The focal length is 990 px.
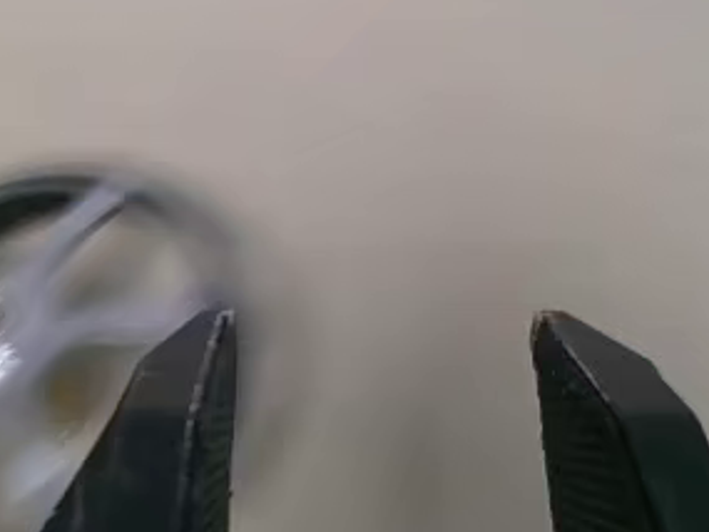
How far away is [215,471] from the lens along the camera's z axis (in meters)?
0.08

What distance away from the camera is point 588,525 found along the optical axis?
87mm

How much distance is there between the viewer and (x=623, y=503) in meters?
0.08

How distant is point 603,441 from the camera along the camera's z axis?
8.3cm

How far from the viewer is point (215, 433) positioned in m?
0.08

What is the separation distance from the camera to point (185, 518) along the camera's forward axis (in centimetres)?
7.0

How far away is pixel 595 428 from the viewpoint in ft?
0.28

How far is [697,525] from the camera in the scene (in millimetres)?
72
